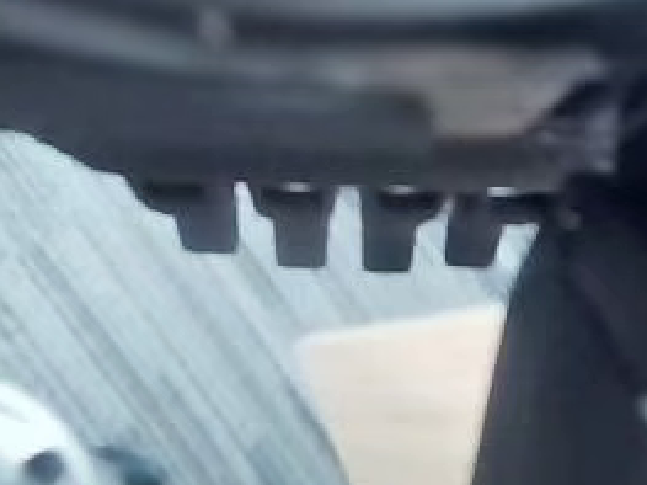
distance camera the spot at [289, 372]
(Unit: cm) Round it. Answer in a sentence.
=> It's about 59 cm away.
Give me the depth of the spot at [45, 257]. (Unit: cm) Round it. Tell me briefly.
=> Somewhere near 54 cm.
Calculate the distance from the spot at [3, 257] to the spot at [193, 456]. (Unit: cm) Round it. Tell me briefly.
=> Somewhere around 20 cm.
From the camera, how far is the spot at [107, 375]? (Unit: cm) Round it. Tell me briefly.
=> About 55 cm from the camera.
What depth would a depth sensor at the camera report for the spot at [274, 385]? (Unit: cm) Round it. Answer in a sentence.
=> Its depth is about 59 cm.
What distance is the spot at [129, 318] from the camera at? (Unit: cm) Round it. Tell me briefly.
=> Close to 56 cm.
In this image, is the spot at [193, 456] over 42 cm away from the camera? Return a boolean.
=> true
